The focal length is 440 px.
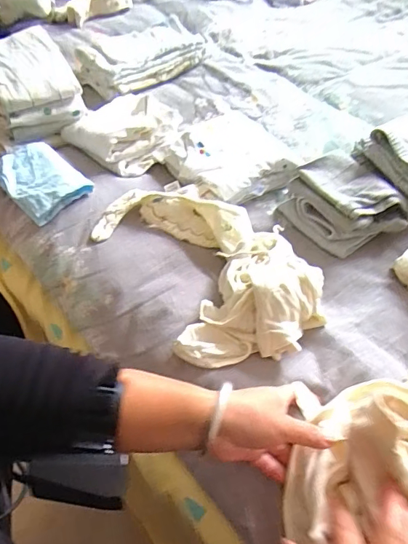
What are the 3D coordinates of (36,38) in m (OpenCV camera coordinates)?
(-0.234, -0.325, 0.622)

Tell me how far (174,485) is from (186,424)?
145 millimetres

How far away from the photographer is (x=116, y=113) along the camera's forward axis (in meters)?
0.713

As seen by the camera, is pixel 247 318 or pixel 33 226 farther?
pixel 33 226

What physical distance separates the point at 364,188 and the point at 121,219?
32.7 cm

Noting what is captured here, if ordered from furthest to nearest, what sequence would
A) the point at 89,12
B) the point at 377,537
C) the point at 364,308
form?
the point at 89,12, the point at 364,308, the point at 377,537

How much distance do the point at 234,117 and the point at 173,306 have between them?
0.401 meters

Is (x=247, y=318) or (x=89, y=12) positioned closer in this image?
(x=247, y=318)

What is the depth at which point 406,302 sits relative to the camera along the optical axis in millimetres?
566

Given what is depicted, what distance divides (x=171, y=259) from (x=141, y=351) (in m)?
0.121

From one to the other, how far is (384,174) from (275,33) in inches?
21.54

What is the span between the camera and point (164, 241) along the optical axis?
55.7 centimetres

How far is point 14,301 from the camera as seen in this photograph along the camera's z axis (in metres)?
0.590

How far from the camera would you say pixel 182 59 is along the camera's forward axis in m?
0.856

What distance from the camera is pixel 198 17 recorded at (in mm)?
1067

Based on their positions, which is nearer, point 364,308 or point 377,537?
point 377,537

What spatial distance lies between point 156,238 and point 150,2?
853 millimetres

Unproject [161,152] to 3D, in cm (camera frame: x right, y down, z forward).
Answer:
(-6.4, -18.0, 67.1)

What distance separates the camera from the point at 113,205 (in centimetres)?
57.4

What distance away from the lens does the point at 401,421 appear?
15.41 inches

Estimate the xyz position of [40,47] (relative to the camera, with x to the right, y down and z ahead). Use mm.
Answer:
(-226, -309, 616)

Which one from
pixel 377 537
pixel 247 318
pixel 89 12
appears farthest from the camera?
pixel 89 12

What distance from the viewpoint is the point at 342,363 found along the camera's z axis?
1.562 feet
